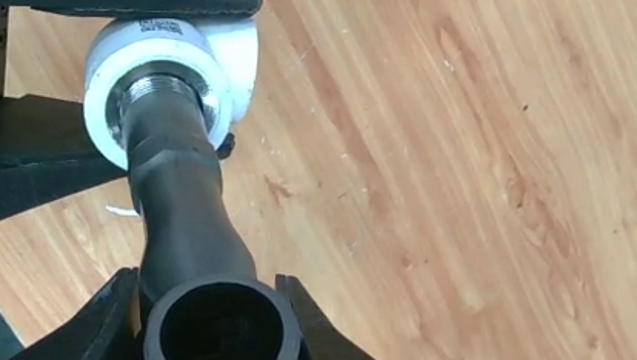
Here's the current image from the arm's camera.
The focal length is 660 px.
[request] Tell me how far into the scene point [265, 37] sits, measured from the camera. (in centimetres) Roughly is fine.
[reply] 44 cm
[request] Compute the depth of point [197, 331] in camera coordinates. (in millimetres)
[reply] 106 mm
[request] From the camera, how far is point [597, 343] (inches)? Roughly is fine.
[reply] 22 in
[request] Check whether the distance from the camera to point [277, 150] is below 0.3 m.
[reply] Nope
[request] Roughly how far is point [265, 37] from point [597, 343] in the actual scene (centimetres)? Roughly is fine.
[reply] 36 cm
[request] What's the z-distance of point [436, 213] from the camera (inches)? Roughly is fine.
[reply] 20 in
